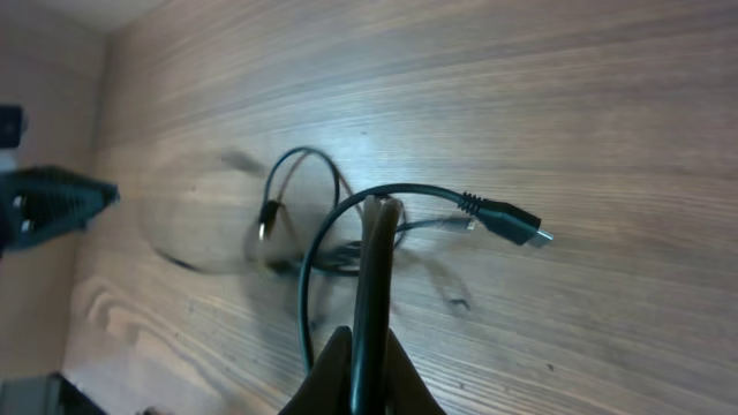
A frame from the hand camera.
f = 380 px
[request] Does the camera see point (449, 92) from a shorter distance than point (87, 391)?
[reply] yes
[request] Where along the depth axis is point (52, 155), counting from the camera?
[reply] roughly 813 millimeters
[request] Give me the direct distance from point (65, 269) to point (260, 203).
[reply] roughly 657 millimeters
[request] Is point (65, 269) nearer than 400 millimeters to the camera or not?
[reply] no
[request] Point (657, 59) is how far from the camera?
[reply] roughly 267 millimeters
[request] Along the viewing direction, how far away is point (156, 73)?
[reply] roughly 721 millimeters
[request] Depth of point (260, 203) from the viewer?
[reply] roughly 501 millimeters
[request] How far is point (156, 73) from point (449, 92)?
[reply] roughly 625 millimeters
